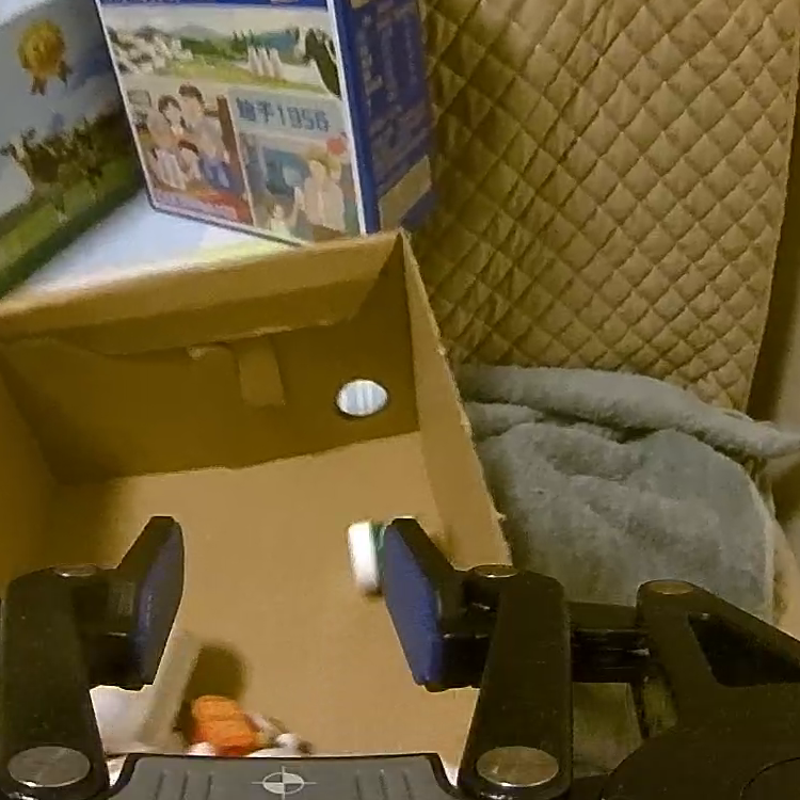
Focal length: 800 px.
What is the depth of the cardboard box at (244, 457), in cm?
37.9
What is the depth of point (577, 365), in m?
0.731
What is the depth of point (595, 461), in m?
0.666
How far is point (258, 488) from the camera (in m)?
0.421
